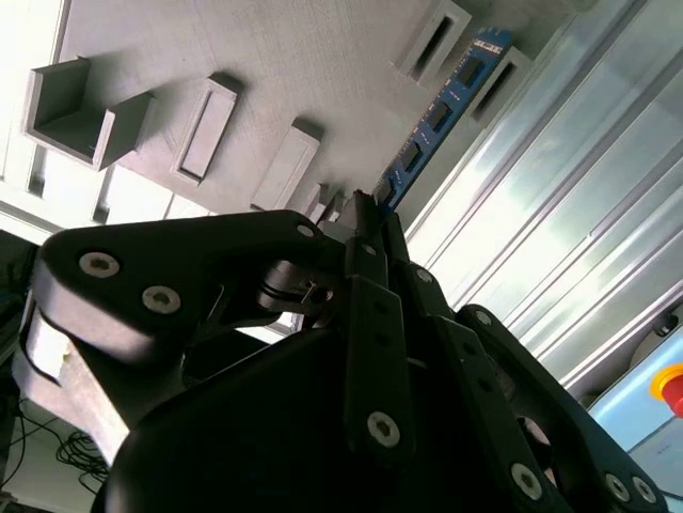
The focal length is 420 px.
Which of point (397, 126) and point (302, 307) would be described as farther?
point (397, 126)

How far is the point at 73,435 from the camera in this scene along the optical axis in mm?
1543

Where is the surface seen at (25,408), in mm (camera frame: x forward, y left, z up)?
(1517, 1144, -561)

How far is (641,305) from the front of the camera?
0.290 metres

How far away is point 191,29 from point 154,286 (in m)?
0.178

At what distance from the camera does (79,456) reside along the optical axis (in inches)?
62.49

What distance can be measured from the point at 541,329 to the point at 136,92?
301mm

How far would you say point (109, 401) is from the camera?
0.063 m

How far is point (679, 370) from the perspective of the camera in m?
0.269

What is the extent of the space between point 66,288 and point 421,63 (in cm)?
17.9

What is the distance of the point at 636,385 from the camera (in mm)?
283

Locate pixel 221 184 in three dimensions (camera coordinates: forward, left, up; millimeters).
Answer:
(246, 69, 40)

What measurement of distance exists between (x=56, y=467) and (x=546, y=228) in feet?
6.673

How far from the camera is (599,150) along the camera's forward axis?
23.6 centimetres

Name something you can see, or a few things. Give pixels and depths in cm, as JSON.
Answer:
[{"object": "memory stick", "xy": [438, 107], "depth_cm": 14.5}, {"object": "grey holder plate", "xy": [267, 64], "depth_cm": 21.1}, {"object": "ribbed metal table", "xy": [555, 213], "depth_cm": 25.6}]

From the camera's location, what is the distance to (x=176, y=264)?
0.080m

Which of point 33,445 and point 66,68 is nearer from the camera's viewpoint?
point 66,68

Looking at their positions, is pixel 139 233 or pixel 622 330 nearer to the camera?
pixel 139 233
